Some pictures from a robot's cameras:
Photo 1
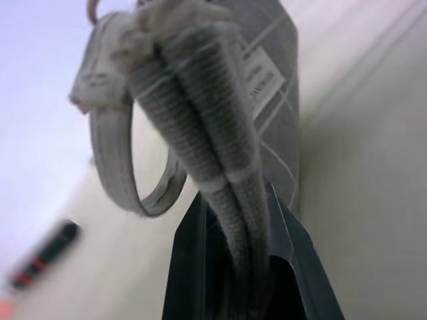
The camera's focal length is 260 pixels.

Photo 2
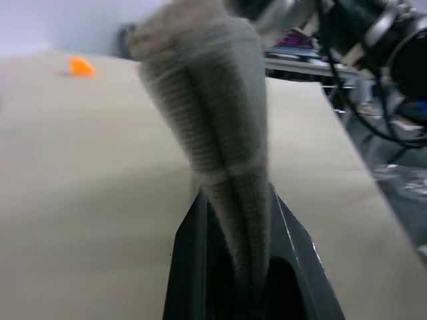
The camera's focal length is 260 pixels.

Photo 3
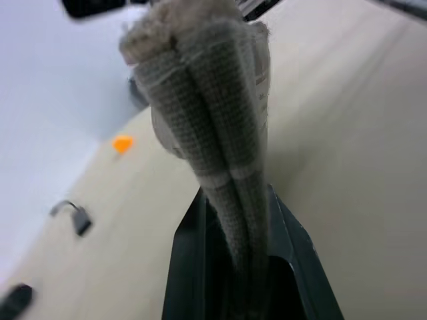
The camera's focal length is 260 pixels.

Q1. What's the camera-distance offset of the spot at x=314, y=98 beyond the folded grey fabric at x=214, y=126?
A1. Depth-wise, the spot at x=314, y=98 exceeds the folded grey fabric at x=214, y=126 by 208 millimeters.

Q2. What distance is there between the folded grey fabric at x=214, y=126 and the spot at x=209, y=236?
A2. A straight line from the folded grey fabric at x=214, y=126 to the spot at x=209, y=236 would be 27 millimeters long.

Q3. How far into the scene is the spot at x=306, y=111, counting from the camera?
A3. The spot at x=306, y=111 lies at roughly 255 millimeters from the camera.

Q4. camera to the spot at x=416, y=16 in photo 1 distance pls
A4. The spot at x=416, y=16 in photo 1 lies at roughly 198 millimeters from the camera.

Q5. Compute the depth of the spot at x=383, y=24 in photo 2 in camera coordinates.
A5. The spot at x=383, y=24 in photo 2 has a depth from the camera of 220 millimeters.

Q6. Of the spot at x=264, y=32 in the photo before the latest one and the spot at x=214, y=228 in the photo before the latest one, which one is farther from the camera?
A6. Comparing the spot at x=264, y=32 in the photo before the latest one and the spot at x=214, y=228 in the photo before the latest one, the more distant object is the spot at x=264, y=32 in the photo before the latest one.

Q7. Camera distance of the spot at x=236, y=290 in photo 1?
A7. Along the camera's viewing axis, the spot at x=236, y=290 in photo 1 is 61 millimeters out.

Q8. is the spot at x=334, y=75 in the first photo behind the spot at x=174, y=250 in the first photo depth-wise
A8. Yes.

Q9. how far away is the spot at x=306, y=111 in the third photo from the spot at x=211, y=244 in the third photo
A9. Measured in 3D, the distance from the spot at x=211, y=244 in the third photo to the spot at x=306, y=111 in the third photo is 223 millimeters.

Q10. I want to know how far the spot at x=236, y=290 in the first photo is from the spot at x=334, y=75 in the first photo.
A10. The vector from the spot at x=236, y=290 in the first photo to the spot at x=334, y=75 in the first photo has a length of 212 millimeters.

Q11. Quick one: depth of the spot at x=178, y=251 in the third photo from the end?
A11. The spot at x=178, y=251 in the third photo from the end lies at roughly 61 millimeters from the camera.

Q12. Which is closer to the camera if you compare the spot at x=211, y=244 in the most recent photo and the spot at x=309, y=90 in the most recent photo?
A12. Weighing the spot at x=211, y=244 in the most recent photo against the spot at x=309, y=90 in the most recent photo for camera distance, the nearer is the spot at x=211, y=244 in the most recent photo.

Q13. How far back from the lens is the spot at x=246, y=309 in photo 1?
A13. Along the camera's viewing axis, the spot at x=246, y=309 in photo 1 is 63 millimeters out.

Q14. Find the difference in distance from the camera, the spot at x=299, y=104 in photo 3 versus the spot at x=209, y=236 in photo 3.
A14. The depth gap between the spot at x=209, y=236 in photo 3 and the farther spot at x=299, y=104 in photo 3 is 208 millimeters.

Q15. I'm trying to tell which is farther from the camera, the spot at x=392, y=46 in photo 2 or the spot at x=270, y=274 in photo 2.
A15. Between the spot at x=392, y=46 in photo 2 and the spot at x=270, y=274 in photo 2, the more distant from the lens is the spot at x=392, y=46 in photo 2.

